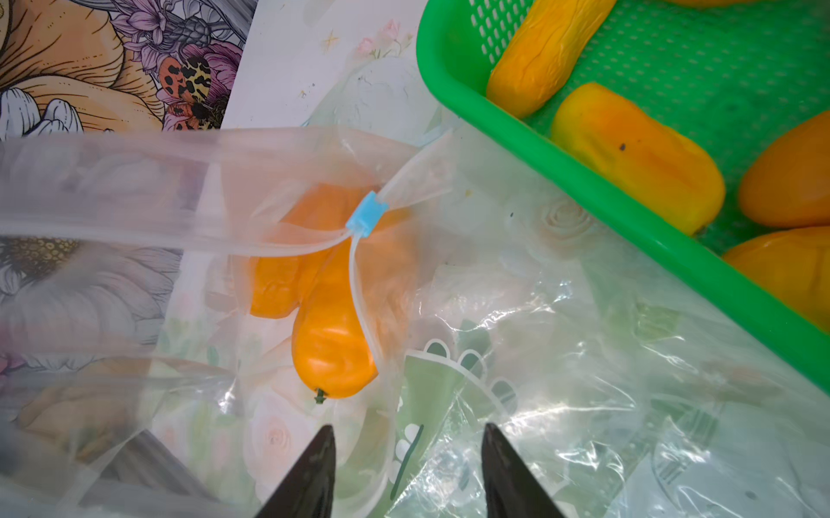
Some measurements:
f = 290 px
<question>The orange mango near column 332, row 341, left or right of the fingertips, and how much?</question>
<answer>1.8 inches left</answer>
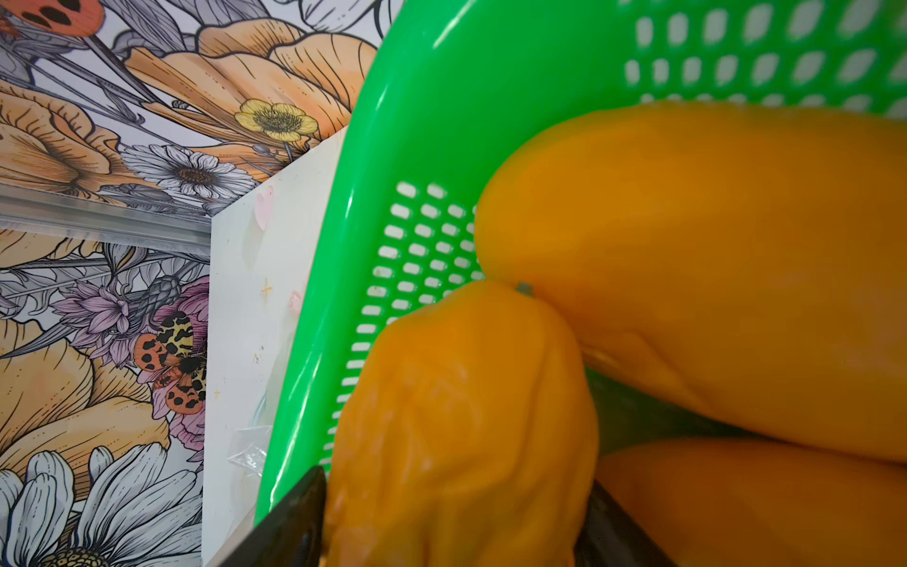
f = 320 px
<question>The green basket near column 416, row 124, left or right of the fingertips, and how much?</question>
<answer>0.4 inches left</answer>
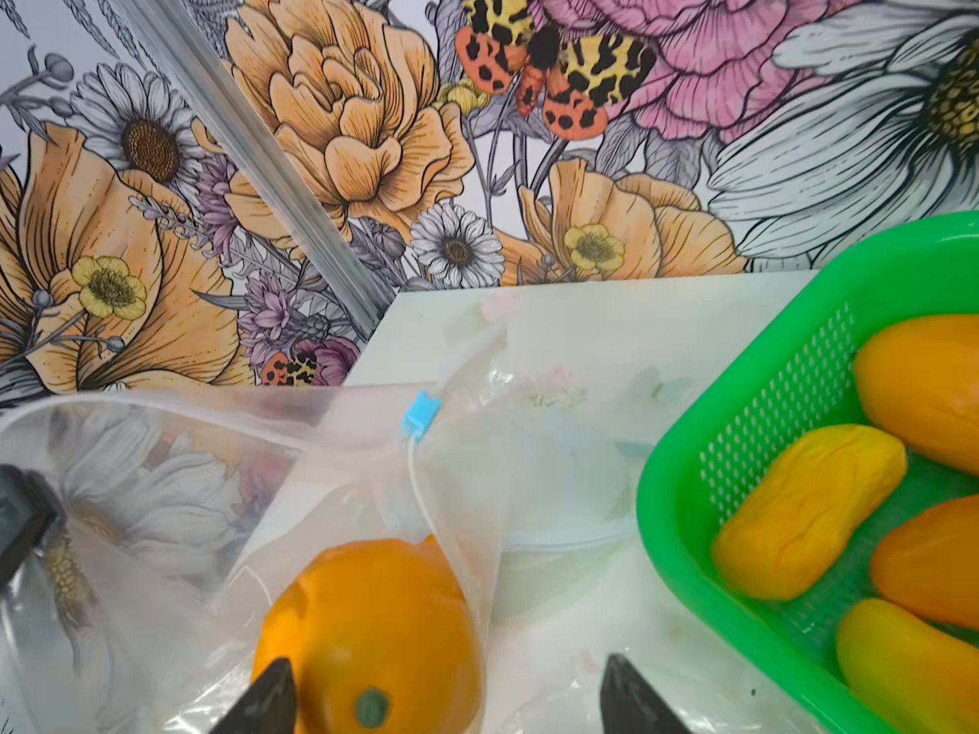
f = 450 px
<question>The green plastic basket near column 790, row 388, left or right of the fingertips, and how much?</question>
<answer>8.4 inches right</answer>
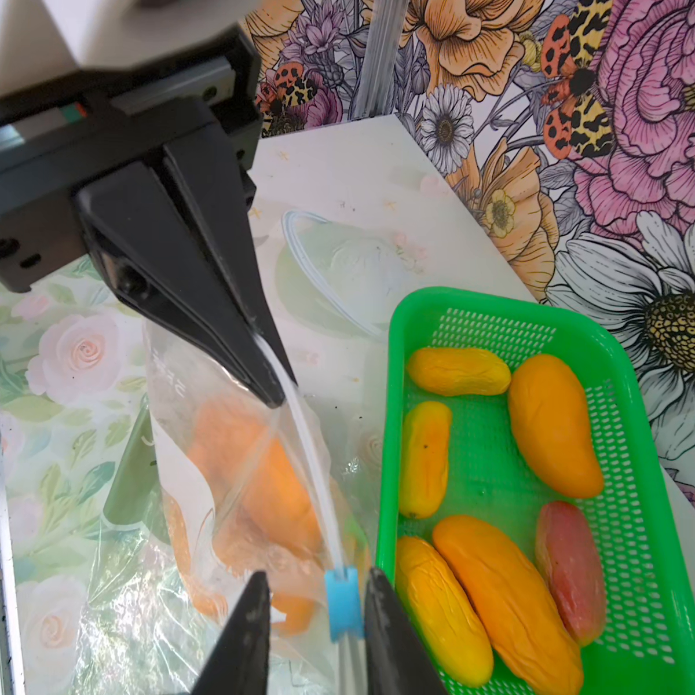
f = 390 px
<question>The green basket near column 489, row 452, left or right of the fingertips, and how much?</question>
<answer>7.9 inches right</answer>
